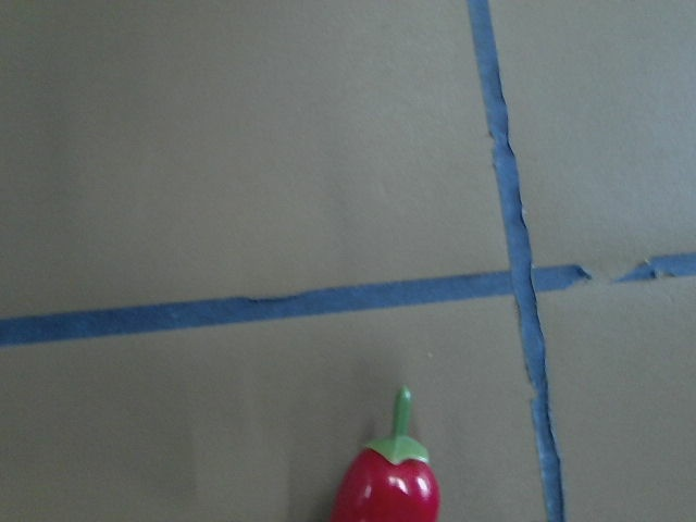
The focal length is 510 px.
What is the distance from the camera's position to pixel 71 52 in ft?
0.629

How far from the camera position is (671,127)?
0.224 m

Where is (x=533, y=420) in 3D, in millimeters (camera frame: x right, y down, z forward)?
(71, 60, 195)

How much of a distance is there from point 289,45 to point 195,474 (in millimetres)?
167

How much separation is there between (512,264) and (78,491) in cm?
17.8

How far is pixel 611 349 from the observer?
20.4 centimetres

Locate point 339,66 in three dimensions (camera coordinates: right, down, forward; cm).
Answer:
(-0.4, -8.1, 20.7)

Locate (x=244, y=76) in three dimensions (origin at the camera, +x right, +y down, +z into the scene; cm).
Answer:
(-4.1, -7.4, 20.0)

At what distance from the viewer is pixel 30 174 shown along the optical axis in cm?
18.3

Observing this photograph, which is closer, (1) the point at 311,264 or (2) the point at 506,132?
(1) the point at 311,264

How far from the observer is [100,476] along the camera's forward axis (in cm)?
17.1

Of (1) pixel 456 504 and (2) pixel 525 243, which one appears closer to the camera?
(1) pixel 456 504

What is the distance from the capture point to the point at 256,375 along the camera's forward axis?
0.602 ft

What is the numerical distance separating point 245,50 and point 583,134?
0.480 feet

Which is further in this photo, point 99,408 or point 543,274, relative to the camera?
point 543,274

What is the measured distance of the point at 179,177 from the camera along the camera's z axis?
191 millimetres

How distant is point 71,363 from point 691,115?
0.275 metres

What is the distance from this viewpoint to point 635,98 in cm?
22.4

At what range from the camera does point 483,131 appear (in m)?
0.211

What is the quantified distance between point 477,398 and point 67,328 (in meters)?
0.151

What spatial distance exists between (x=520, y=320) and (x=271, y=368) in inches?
3.89
